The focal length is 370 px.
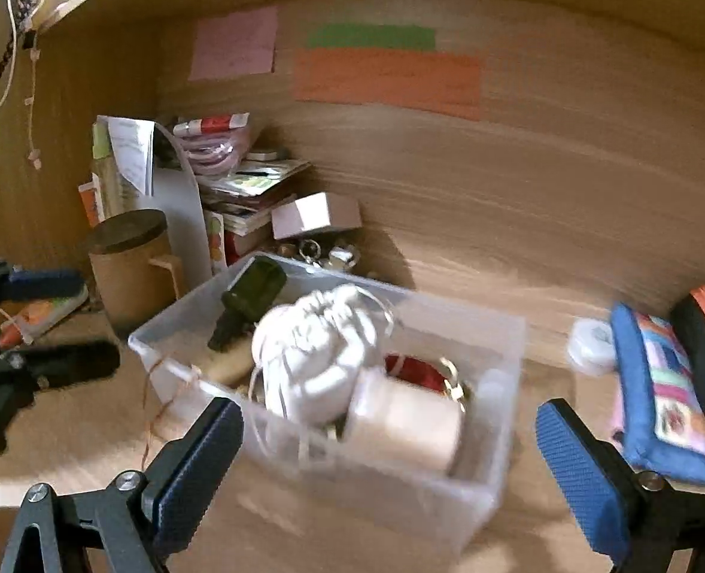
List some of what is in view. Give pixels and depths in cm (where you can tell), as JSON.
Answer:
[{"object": "white drawstring pouch", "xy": [315, 354], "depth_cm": 22.7}, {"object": "clear plastic bin", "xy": [471, 494]}]

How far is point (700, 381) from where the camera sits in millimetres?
184

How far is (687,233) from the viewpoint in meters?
0.253

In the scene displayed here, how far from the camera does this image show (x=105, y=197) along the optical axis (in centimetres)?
35.8

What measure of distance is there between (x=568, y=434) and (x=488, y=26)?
347mm

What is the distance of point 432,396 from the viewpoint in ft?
0.706

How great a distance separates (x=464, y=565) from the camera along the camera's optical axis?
0.551 feet

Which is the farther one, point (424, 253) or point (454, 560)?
point (424, 253)

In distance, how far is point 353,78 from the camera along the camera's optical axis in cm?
34.7

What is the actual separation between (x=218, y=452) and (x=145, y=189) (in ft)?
0.932

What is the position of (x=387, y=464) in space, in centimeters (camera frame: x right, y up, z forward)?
(1.5, -8.4, 16.0)

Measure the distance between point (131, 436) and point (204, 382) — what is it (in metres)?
0.116

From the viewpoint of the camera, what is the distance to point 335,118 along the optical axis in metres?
0.376

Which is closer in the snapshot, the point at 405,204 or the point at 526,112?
the point at 526,112

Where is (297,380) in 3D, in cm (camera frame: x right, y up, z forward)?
(-3.5, -5.7, 22.1)

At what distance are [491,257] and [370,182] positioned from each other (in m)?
0.153

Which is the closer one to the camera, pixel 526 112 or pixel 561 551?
pixel 561 551

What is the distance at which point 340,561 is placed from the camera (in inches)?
6.86
